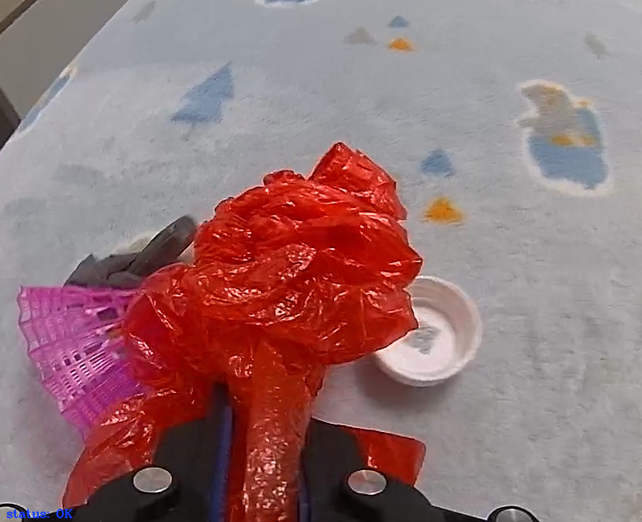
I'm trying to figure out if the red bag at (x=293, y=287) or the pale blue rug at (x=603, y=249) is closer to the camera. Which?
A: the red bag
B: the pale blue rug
A

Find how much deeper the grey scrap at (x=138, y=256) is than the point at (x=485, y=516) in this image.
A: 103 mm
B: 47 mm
B

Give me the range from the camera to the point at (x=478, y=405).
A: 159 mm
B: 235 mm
A

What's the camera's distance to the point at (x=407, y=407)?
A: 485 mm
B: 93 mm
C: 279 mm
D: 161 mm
D

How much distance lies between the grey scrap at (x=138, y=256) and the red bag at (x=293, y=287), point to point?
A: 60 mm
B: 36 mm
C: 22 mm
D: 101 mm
D

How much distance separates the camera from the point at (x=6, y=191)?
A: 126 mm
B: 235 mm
B

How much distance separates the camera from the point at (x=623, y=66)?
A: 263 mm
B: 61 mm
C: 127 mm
A

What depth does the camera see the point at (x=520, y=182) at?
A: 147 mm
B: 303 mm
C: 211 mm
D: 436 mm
C

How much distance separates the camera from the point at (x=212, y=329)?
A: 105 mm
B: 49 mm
A

